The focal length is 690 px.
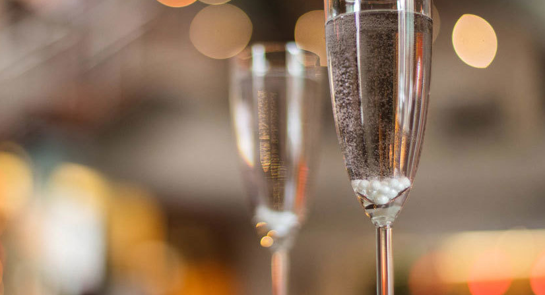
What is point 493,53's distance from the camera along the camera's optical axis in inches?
202

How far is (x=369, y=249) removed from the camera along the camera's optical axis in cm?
589

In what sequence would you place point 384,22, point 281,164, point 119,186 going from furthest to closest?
point 119,186 > point 281,164 > point 384,22

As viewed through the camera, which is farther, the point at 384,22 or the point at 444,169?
the point at 444,169

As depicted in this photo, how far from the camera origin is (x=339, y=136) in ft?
1.85

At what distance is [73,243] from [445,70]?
10.9 ft

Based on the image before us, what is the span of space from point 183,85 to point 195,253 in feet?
5.23

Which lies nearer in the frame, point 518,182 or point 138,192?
point 518,182

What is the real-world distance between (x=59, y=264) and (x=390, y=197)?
5.32 metres

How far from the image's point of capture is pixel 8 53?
11.3 ft

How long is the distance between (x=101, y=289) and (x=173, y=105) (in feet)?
5.46

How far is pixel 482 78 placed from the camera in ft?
17.3

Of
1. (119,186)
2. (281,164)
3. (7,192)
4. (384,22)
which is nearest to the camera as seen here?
(384,22)

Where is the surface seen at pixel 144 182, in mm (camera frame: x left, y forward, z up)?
(1060, 5660, -286)

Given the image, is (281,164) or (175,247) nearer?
(281,164)

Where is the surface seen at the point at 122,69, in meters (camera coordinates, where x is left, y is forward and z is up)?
(1.04, 4.75, 0.54)

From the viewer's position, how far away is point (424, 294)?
208 inches

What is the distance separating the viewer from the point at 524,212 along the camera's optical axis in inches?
196

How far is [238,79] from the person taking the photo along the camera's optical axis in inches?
29.7

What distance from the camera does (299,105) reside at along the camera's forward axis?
0.74 m

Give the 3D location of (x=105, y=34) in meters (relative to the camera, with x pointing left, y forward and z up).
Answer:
(1.06, 4.37, 0.72)

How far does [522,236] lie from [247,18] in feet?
8.74

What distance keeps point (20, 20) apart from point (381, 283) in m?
3.44
